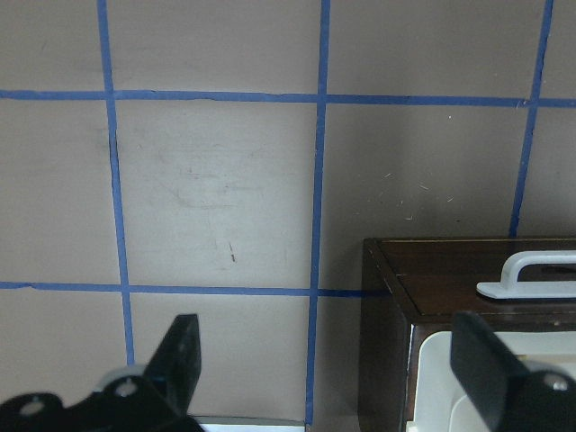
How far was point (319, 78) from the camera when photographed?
1.538 ft

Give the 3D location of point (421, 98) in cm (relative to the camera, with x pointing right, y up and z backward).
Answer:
(14.2, 13.1, -47.3)

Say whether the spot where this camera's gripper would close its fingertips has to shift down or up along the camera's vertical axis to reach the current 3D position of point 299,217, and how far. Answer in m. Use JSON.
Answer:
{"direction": "up", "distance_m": 0.035}

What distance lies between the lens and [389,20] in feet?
1.487

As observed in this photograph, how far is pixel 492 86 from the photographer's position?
1.540 ft

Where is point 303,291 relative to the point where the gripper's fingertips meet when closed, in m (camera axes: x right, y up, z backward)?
(-0.001, -0.058, -0.373)

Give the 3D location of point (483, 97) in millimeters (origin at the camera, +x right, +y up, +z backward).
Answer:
(212, 132, -473)

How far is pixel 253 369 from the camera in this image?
560 millimetres

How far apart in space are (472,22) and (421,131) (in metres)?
0.125

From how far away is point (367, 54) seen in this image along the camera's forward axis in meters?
0.462

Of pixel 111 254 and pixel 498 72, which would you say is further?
pixel 111 254

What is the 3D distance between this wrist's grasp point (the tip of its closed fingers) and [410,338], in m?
0.185

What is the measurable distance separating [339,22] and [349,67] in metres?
0.048

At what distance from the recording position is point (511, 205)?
503 millimetres

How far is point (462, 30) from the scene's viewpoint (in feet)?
1.493

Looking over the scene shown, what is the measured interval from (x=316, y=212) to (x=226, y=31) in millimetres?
226

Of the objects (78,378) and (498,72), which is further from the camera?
(78,378)

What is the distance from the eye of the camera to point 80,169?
496 mm

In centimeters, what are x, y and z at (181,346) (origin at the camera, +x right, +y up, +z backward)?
(-3.3, -3.8, -12.3)

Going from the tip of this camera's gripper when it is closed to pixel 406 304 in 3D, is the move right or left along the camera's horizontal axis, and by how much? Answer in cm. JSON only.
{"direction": "right", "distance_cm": 8.1}

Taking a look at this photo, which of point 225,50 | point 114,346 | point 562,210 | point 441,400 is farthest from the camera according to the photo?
point 114,346

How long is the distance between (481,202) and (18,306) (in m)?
0.597

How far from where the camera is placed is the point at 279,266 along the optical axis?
1.721 feet

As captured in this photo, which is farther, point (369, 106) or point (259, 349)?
point (259, 349)

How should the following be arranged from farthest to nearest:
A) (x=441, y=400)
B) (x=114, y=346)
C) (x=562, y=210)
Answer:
(x=114, y=346), (x=562, y=210), (x=441, y=400)

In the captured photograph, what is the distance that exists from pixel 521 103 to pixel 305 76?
24.6cm

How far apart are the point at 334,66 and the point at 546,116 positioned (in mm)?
249
